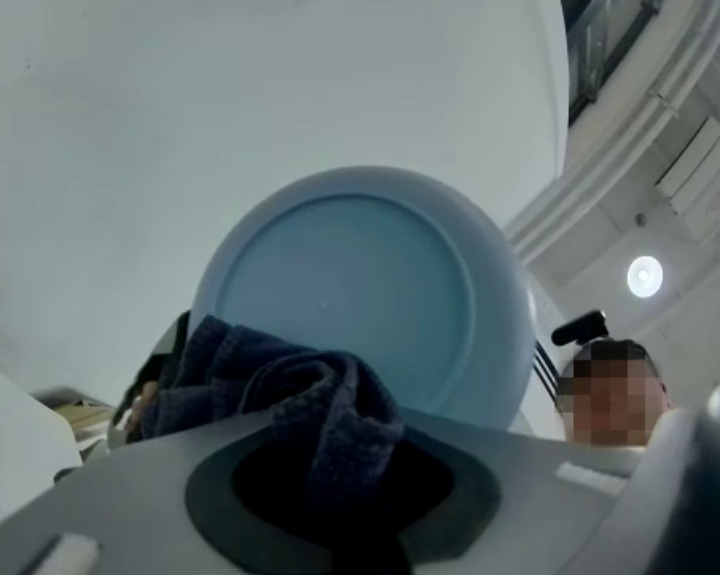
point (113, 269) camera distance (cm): 32.9
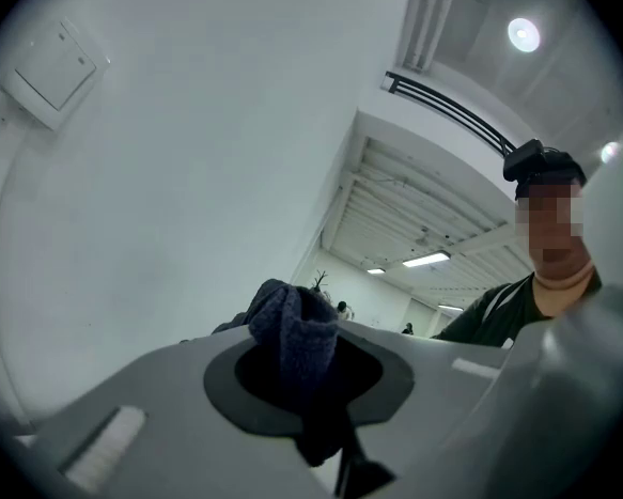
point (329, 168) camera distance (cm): 106.7
